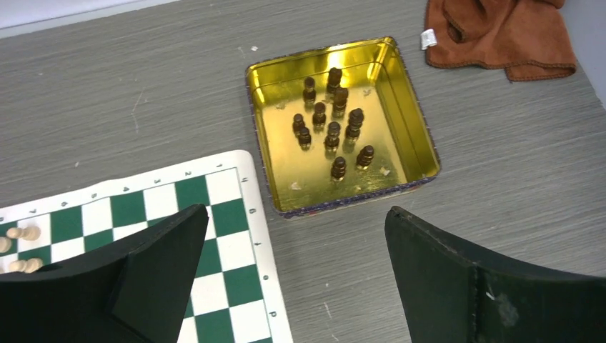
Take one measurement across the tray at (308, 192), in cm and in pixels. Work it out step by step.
True size ≈ 17.6 cm
Edges: (323, 48), (360, 201)
Apparent size = √((360 − 323)² + (201 − 48)²) = 157 px
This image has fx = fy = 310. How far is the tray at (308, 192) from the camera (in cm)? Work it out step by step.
Depth = focal length × true size / apparent size = 310 × 17.6 / 157 = 34.8 cm
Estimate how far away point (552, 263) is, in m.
0.324
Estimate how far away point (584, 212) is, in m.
0.337
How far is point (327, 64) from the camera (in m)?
0.365
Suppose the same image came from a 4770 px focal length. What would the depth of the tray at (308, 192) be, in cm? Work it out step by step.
Depth = focal length × true size / apparent size = 4770 × 17.6 / 157 = 534.7 cm
